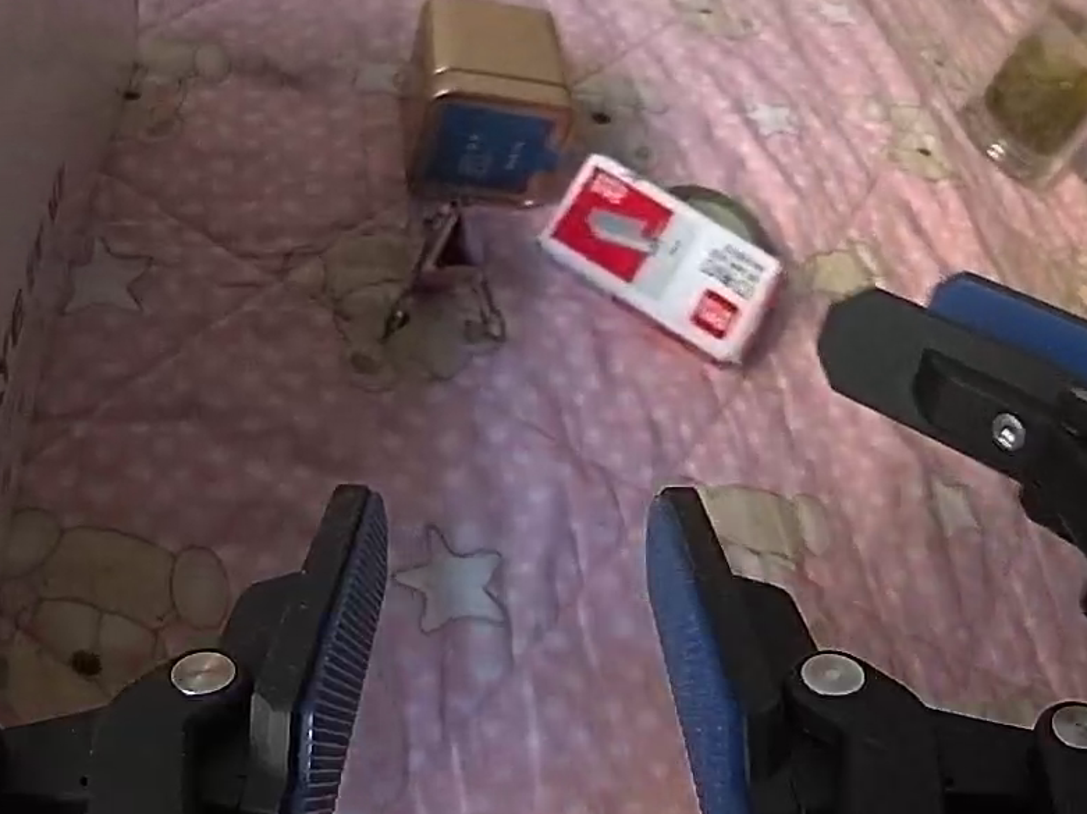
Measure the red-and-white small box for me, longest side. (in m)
0.072
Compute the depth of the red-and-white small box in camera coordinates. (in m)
0.260
